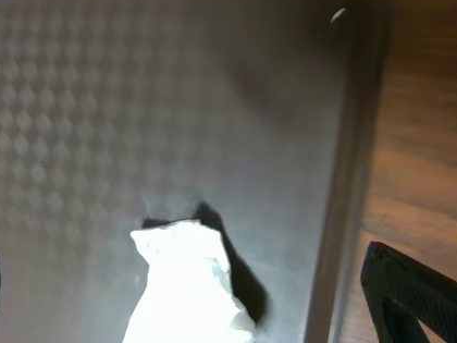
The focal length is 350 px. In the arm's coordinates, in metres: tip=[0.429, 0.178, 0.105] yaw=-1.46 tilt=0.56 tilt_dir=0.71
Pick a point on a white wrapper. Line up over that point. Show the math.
White wrapper: pixel (186, 282)
Where the gripper would land: (250, 212)
Gap right in the image ~ -0.031 m
Gap up in the image ~ -0.037 m
Image right, in the arm's axes = (cos(yaw), sin(yaw)) = (cos(-1.46), sin(-1.46)) = (0.111, -0.994)
Image up, in the arm's axes = (-sin(yaw), cos(yaw)) = (0.994, 0.111)
Move = gap right * image right + gap up * image up = -0.031 * (0.111, -0.994) + (-0.037) * (0.994, 0.111) = (-0.040, 0.027) m
Target = tip + move = (0.429, 0.178) + (-0.040, 0.027) = (0.389, 0.205) m
Length of the move = sqrt((-0.040)**2 + 0.027**2) = 0.048 m
Lined up before the move (within 0.02 m)? 0.048 >= 0.02, so no
